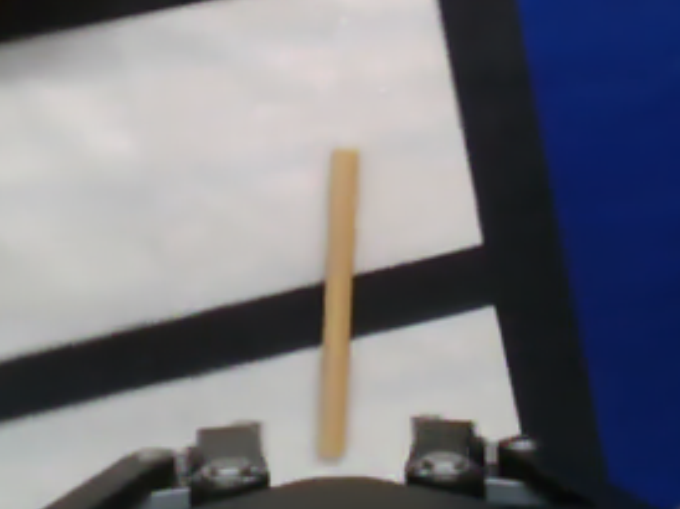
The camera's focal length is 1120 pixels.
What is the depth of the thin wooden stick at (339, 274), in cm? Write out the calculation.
True size ≈ 10.3 cm
Opposite edges: (331, 460), (345, 150)
Apparent size = √((345 − 331)² + (460 − 150)²) = 310 px
Depth = focal length × true size ÷ apparent size = 1120 × 10.3 ÷ 310 = 37.2 cm
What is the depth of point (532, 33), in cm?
36.6
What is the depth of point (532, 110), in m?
0.368
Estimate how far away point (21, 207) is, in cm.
35.8
